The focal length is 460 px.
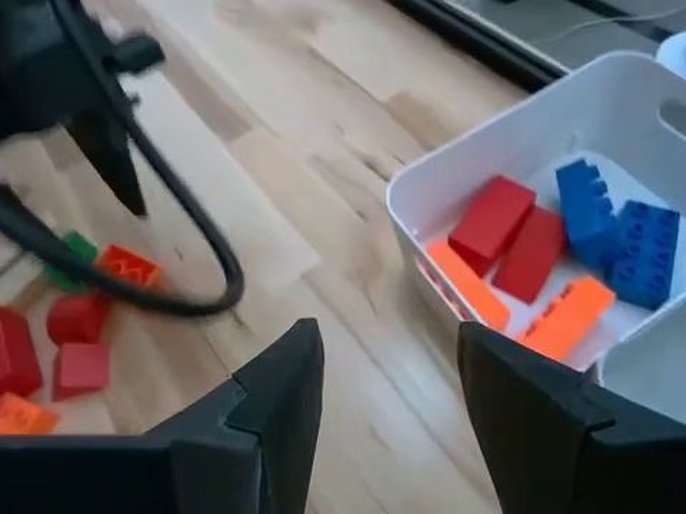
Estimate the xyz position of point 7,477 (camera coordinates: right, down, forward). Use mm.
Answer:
(-26, 17, 36)

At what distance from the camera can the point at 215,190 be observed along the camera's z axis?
15.13 inches

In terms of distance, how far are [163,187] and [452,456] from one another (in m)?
0.302

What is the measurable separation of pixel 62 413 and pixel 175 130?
0.250 meters

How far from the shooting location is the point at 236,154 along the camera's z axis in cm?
40.1

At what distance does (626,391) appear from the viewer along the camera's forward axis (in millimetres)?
264

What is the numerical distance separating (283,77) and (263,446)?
0.430m

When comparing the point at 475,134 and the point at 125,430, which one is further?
the point at 125,430

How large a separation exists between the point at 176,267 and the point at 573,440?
0.331 metres

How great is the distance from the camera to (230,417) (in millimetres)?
63

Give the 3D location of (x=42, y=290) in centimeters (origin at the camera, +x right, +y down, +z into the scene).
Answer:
(-23.0, 2.6, 35.9)

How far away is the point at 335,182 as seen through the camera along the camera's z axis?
1.219 ft

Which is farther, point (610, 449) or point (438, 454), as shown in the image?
point (438, 454)

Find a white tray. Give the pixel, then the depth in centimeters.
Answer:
[459, 157], 28.2 centimeters

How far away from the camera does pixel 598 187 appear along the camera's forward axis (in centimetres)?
29.3

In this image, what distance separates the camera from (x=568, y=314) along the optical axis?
0.843 ft

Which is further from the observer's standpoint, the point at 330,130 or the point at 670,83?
the point at 330,130

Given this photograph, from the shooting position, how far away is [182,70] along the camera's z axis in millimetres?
468
